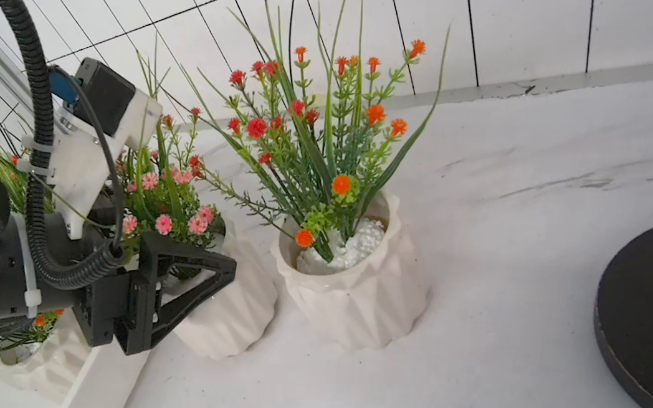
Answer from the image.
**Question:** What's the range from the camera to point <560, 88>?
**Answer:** I'd say 408 millimetres.

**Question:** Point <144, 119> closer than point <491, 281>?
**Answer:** yes

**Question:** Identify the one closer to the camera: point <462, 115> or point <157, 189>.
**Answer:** The closer one is point <157, 189>.

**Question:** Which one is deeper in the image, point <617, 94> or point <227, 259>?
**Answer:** Point <617, 94>, by depth.

